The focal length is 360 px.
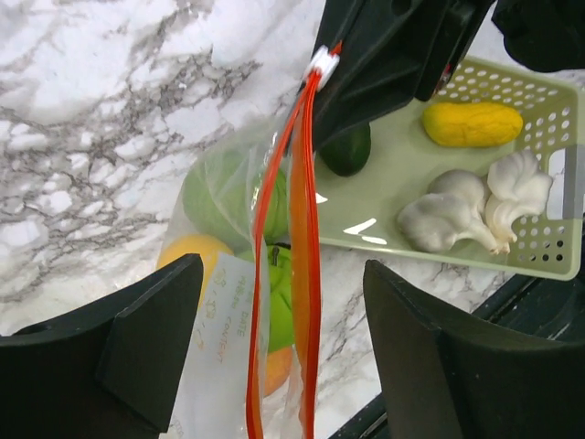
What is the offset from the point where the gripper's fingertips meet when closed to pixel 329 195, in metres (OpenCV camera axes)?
(0.045, -0.050, 0.247)

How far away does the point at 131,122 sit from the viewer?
0.371m

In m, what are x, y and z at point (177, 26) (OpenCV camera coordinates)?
(-0.129, -0.217, 0.390)

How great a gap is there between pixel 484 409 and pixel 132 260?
1.174ft

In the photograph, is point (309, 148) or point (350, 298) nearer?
point (309, 148)

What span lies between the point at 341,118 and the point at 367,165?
234 mm

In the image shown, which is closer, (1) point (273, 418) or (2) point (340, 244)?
(2) point (340, 244)

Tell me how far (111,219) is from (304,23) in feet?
1.014

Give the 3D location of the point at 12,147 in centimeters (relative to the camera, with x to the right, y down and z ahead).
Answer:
(-27.7, -7.5, 34.7)

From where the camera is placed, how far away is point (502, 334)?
0.248 feet

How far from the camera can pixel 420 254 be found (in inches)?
12.94

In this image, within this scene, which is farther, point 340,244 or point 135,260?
point 135,260

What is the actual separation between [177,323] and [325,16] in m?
0.139

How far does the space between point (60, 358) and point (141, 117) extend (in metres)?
0.360

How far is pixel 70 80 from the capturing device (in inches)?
14.32

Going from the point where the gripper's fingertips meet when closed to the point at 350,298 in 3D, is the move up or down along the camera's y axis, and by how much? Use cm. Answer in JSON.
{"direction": "down", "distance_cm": 6.4}

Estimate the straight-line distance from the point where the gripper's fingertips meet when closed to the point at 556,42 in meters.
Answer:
0.208

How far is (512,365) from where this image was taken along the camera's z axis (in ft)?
0.154

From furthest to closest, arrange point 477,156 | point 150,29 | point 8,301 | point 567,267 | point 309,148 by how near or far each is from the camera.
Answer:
point 477,156, point 150,29, point 567,267, point 8,301, point 309,148

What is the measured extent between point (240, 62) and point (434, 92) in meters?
0.270

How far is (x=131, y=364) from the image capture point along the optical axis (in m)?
0.088

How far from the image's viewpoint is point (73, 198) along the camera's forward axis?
35.3 centimetres

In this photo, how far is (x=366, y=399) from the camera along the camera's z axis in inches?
15.25

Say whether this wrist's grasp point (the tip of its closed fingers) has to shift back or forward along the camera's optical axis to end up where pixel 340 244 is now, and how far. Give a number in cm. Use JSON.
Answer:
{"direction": "forward", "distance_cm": 16.3}

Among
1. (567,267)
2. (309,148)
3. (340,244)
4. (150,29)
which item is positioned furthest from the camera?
(150,29)

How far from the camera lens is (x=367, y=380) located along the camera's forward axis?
1.278ft

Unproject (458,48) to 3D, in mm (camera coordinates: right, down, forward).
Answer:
(81, -87, 175)
